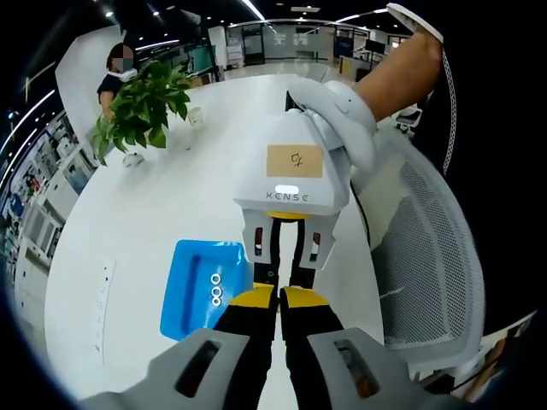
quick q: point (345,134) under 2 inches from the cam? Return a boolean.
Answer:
False
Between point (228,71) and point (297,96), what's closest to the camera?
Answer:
Point (297,96).
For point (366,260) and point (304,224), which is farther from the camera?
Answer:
Point (366,260).
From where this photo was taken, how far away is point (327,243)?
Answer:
Approx. 5.9 inches.
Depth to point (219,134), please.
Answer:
Approx. 23.4 inches.
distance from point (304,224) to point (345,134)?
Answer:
Approx. 3.5 inches.
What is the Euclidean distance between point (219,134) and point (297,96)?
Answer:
Approx. 23.2 inches.
